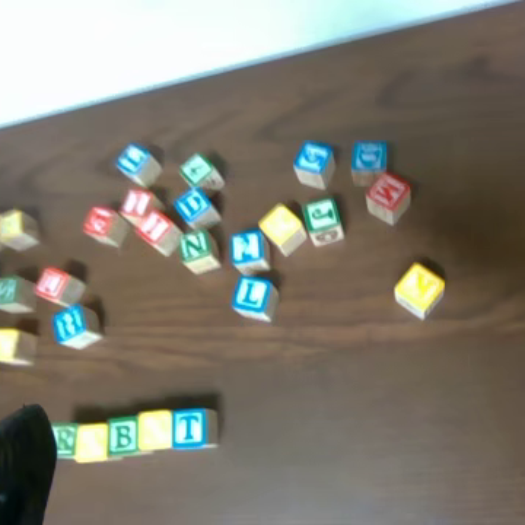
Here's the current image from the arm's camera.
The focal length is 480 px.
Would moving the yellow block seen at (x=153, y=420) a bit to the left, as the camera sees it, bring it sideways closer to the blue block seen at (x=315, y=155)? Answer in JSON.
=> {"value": "no"}
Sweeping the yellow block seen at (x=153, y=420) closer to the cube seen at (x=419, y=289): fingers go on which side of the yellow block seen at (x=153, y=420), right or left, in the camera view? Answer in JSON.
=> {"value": "left"}
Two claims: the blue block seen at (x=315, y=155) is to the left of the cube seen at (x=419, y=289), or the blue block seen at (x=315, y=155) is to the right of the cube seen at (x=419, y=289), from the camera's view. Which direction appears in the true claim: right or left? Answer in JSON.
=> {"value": "left"}
